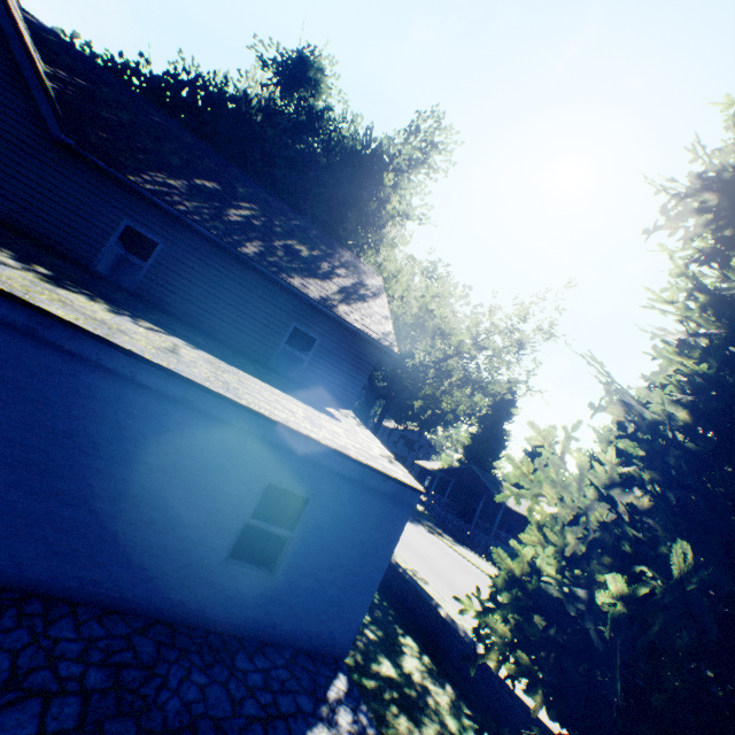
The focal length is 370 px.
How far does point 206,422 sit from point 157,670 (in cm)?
325

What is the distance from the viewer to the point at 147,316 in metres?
7.92

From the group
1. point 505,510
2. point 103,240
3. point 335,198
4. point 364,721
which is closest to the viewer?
point 364,721

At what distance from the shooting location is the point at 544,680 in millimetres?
4449

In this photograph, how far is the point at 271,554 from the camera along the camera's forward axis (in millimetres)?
6648

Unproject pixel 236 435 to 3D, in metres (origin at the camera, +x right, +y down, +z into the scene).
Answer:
(-2.16, 1.12, 6.03)

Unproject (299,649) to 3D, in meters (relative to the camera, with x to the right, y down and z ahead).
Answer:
(-1.23, 5.07, 6.61)

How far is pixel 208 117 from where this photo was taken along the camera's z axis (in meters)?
19.4

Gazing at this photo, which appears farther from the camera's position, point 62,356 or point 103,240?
point 103,240

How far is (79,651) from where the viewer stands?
449cm

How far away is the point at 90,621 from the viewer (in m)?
4.98

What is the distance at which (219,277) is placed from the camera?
34.3ft

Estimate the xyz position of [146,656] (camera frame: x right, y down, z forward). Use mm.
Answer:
(-2947, 3850, 4898)

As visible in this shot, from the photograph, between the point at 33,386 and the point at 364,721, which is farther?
the point at 364,721

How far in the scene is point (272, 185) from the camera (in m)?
18.2

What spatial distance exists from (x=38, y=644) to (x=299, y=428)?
13.3ft

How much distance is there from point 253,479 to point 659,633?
5.37 metres

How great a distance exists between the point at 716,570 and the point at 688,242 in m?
6.62

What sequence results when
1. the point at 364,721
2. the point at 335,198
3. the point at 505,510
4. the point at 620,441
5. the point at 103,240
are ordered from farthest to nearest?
the point at 505,510
the point at 335,198
the point at 103,240
the point at 620,441
the point at 364,721

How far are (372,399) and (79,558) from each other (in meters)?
51.6

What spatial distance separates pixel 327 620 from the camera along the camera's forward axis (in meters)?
6.84

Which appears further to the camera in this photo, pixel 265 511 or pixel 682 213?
pixel 682 213

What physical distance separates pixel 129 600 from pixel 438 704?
5.99 meters
